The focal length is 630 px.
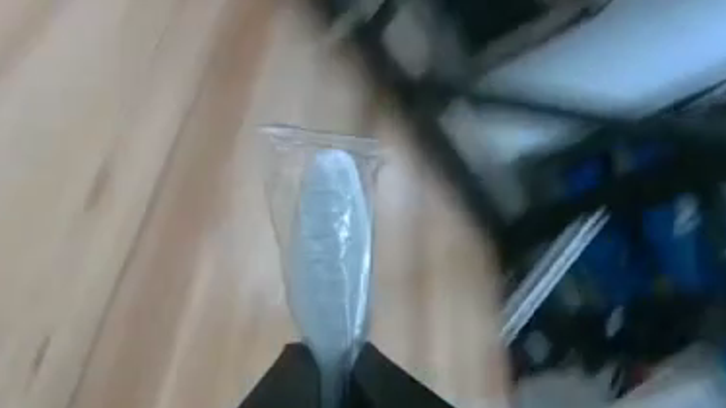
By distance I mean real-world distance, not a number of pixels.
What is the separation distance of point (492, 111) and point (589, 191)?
14.5 cm

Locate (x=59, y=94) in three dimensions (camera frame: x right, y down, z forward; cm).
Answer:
(-12.1, -4.4, 24.0)

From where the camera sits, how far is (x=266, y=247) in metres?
0.326

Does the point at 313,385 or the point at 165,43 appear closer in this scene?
the point at 313,385

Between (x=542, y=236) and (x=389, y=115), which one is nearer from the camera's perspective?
(x=389, y=115)

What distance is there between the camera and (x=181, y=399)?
23.3 centimetres

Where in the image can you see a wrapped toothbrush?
(327, 261)

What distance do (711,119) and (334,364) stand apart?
607 mm

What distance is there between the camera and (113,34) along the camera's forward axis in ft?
0.935

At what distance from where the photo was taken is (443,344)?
48.5 centimetres

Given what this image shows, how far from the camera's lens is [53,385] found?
7.37 inches

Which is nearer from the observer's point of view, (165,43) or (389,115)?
(165,43)

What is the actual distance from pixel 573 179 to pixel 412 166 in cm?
18.7

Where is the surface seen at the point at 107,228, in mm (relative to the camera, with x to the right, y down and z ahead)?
(-100, 9, 235)

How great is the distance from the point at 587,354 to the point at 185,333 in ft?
2.227

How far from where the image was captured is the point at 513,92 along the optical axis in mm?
595

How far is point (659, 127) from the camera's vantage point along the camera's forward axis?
606 mm

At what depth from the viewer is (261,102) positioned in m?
0.384
